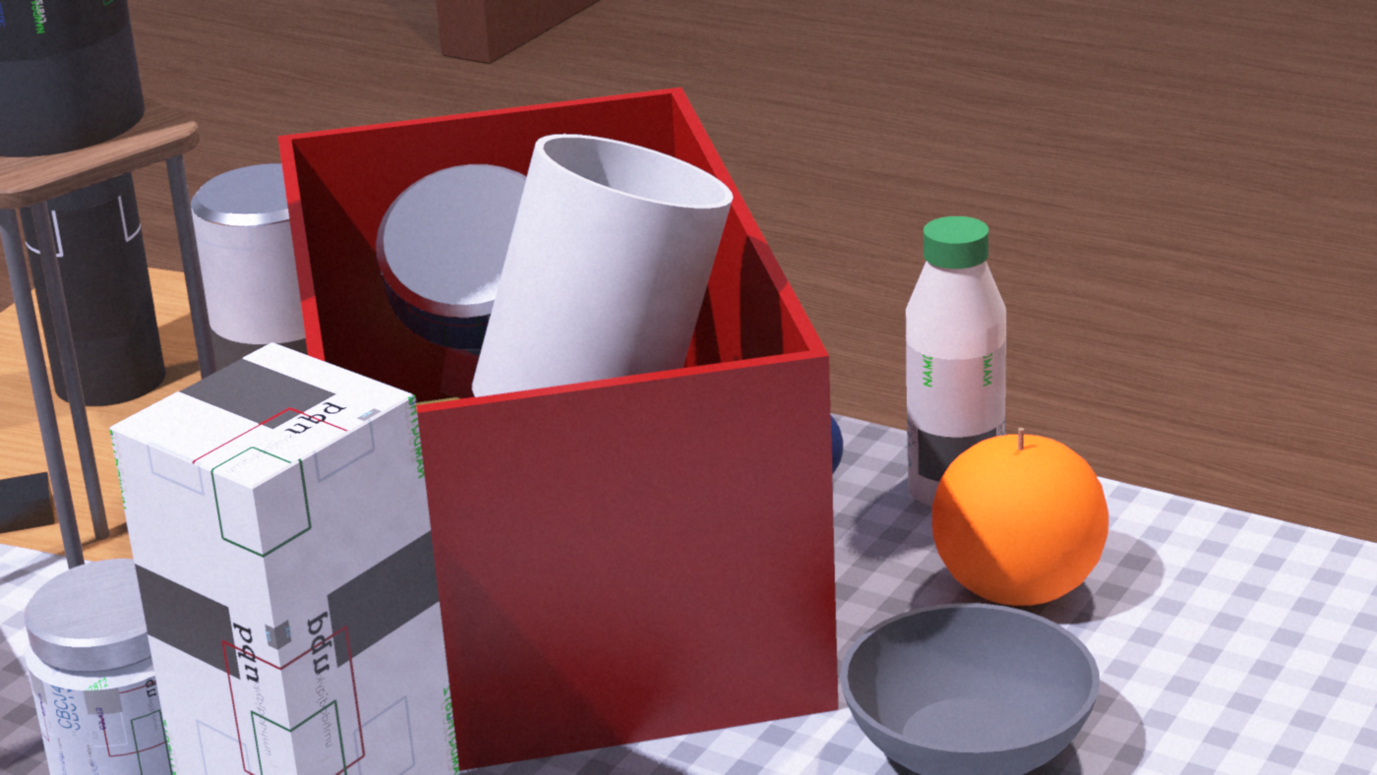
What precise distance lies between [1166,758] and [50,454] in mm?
471

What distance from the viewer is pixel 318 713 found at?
86.7 centimetres

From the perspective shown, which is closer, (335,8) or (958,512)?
(958,512)

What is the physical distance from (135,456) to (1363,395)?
1951mm

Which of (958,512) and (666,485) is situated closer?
(666,485)

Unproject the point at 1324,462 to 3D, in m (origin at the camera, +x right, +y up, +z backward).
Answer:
(0.636, -0.075, -2.466)

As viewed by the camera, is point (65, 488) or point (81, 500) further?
point (81, 500)

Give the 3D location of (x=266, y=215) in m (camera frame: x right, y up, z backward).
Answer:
(-0.217, 0.088, -1.264)

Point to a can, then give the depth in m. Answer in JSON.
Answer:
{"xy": [449, 251], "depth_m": 1.108}

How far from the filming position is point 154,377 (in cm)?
133.5

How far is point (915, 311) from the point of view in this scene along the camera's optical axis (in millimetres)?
1151

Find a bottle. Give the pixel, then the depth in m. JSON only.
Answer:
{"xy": [953, 353], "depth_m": 1.145}

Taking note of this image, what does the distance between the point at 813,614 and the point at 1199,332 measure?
1.79 metres

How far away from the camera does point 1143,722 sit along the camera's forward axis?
102.8cm

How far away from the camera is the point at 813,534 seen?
3.291 feet

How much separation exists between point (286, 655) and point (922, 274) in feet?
1.37

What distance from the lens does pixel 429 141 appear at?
120.7cm

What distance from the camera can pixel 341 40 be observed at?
369.4 centimetres

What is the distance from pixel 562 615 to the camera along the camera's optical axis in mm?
997
